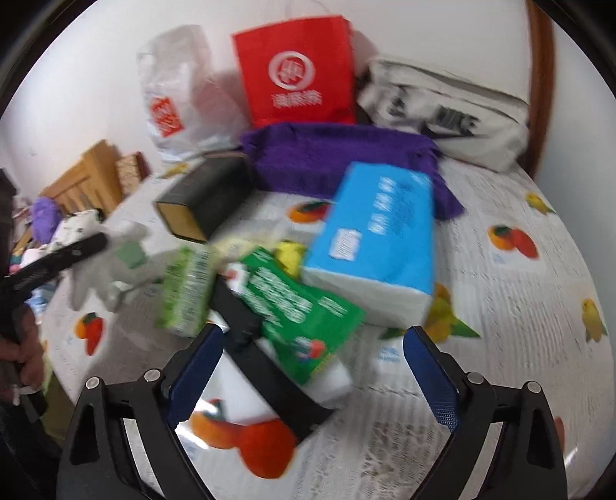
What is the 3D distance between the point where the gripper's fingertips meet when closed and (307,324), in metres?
0.015

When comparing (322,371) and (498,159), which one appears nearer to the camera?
(322,371)

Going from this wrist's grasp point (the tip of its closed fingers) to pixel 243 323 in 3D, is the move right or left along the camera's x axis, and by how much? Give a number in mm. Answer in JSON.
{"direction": "left", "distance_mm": 46}

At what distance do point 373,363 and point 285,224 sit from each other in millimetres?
182

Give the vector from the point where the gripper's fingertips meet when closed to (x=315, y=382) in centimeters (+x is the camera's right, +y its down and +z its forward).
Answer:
(0.1, 3.3, -0.5)

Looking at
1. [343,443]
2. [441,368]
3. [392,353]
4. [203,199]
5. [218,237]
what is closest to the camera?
[441,368]

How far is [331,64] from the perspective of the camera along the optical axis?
33.5cm

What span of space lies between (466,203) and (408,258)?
0.210 metres

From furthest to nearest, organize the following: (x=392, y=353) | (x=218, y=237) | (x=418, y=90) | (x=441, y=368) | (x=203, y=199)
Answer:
(x=418, y=90) > (x=218, y=237) > (x=203, y=199) > (x=392, y=353) > (x=441, y=368)

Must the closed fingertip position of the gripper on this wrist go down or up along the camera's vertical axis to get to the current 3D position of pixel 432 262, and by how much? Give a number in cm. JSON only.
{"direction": "up", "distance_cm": 3.6}

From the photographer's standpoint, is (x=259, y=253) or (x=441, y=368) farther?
(x=259, y=253)

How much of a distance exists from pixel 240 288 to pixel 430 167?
28.3 cm

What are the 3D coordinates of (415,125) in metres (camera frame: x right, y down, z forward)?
(0.188, -0.250, 0.354)

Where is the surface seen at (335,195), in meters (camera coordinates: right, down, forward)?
(0.029, -0.084, 0.290)

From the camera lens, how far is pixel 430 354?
0.081 m

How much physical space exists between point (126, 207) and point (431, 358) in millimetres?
568

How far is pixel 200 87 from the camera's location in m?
0.347

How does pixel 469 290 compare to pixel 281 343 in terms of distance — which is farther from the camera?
pixel 469 290

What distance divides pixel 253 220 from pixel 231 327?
166 mm

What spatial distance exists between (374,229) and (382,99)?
0.364 m

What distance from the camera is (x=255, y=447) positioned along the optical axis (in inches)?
4.84

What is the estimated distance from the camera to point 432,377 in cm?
7.6

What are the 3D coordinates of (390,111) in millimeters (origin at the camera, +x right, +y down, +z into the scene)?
(144, -279, 360)

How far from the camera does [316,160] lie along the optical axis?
0.368m

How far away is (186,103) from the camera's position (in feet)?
1.144

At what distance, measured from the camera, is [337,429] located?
0.129 meters

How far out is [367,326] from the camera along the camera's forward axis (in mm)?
179
